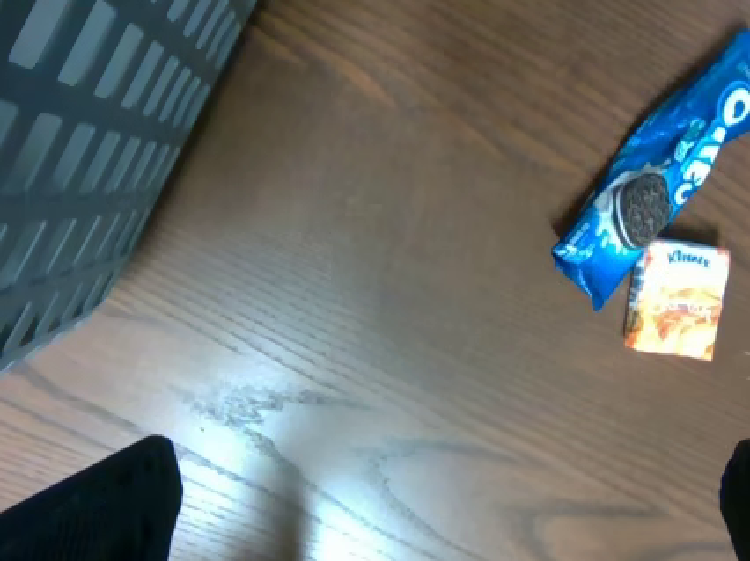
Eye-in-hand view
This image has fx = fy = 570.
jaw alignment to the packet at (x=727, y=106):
Right: 167mm and up: 10mm
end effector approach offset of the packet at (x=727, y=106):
276mm
